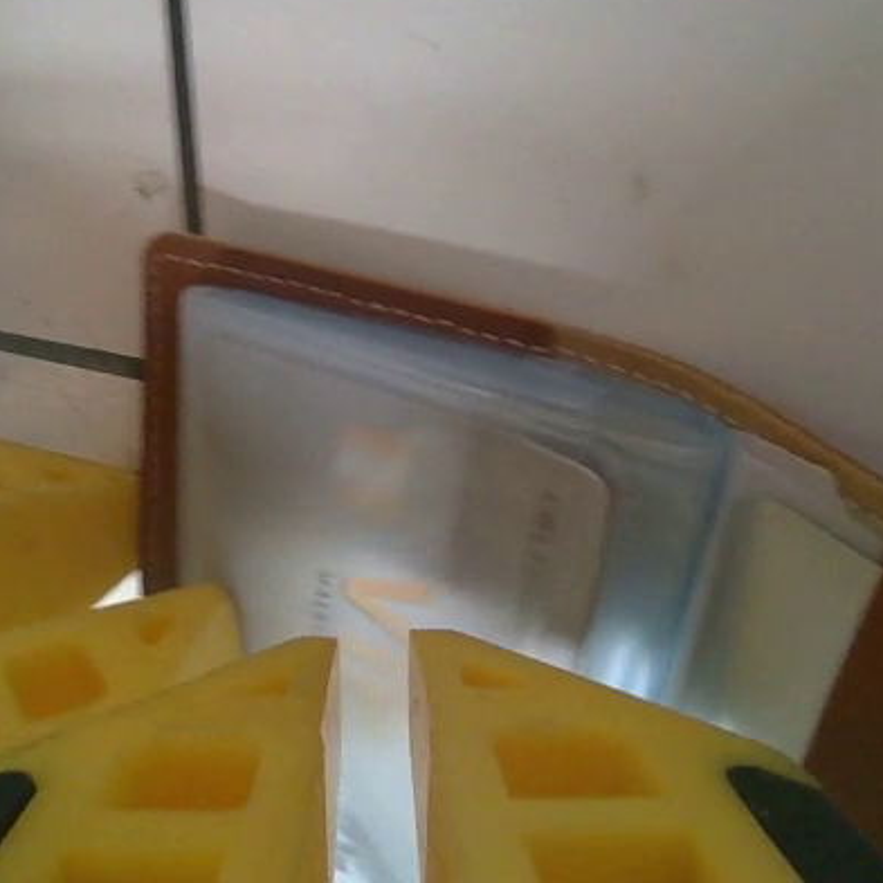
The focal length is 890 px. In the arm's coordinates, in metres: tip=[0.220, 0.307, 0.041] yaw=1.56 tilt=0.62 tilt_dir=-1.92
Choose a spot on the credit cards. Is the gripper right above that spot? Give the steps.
Credit cards: pixel (524, 522)
Where the gripper would land: (451, 607)
Offset right in the image ~ 0.008 m
Offset up in the image ~ 0.012 m
Image right, in the arm's axes = (cos(yaw), sin(yaw)) = (cos(1.56), sin(1.56)) = (0.011, 1.000)
Image up, in the arm's axes = (-sin(yaw), cos(yaw)) = (-1.000, 0.011)
Move = offset right * image right + offset up * image up = 0.008 * (0.011, 1.000) + 0.012 * (-1.000, 0.011) = (-0.012, 0.008) m
Target = tip + move = (0.220, 0.307) + (-0.012, 0.008) = (0.208, 0.315) m
Length of the move = sqrt((-0.012)**2 + 0.008**2) = 0.014 m
Lined up (within 0.02 m)? 0.014 < 0.02, so yes
